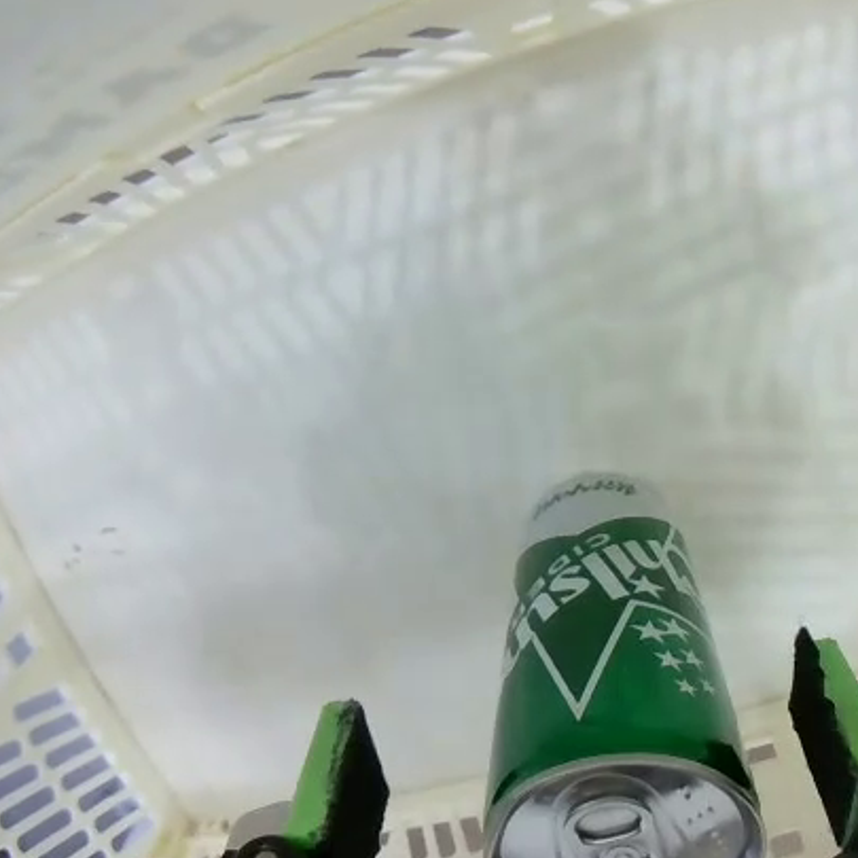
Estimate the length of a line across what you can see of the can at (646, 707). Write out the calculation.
Physical size ≈ 4.6 cm
Edge pixels: (498, 707), (731, 707)
Apparent size = 731 - 498 = 233 px
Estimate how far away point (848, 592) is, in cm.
24.8
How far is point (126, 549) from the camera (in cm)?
25.9
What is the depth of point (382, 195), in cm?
21.1
